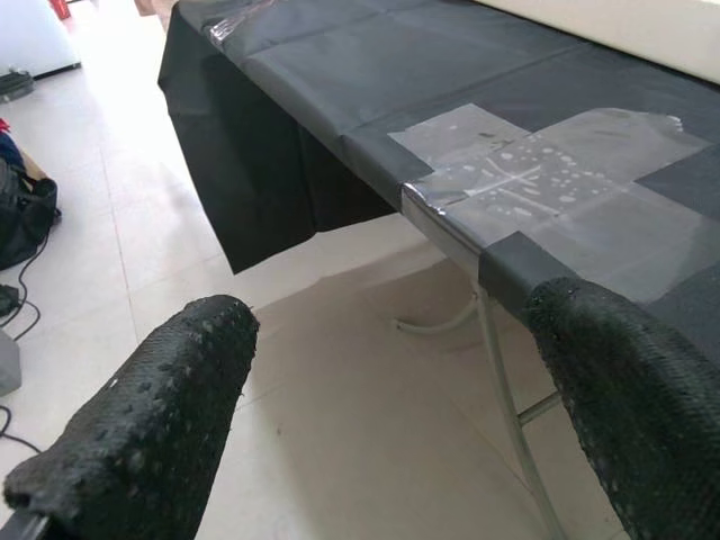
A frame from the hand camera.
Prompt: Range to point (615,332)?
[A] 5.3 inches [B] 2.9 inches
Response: [B]

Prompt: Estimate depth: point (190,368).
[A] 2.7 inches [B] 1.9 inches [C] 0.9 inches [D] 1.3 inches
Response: [A]

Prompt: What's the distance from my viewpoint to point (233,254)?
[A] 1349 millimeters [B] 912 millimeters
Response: [B]

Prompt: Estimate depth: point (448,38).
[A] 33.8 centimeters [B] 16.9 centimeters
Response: [A]

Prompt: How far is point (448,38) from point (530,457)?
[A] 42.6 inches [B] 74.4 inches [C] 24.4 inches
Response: [C]

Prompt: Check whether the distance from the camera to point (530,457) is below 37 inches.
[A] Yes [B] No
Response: [A]

